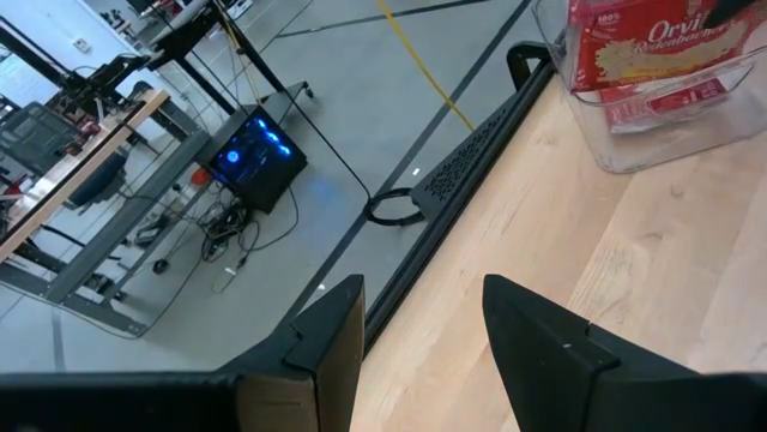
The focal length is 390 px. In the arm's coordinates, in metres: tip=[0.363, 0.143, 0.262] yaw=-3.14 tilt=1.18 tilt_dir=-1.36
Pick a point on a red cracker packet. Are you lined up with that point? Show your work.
Red cracker packet: pixel (642, 41)
Spot straight below the gripper: below the image
Offset right in the image ≈ 0.174 m
Offset up in the image ≈ 0.286 m
Image right, in the arm's axes = (cos(yaw), sin(yaw)) = (cos(-3.14), sin(-3.14)) = (-1.000, -0.002)
Image up, in the arm's axes = (-sin(yaw), cos(yaw)) = (0.002, -1.000)
Move = offset right × image right + offset up × image up = 0.174 × (-1.000, -0.002) + 0.286 × (0.002, -1.000) = (-0.173, -0.286) m
Target = tip + move = (0.363, 0.143) + (-0.173, -0.286) = (0.190, -0.143) m
Distance to move = √((-0.173)² + (-0.286)²) = 0.334 m
Lined up (within 0.02 m)? 0.334 ≥ 0.02, so no
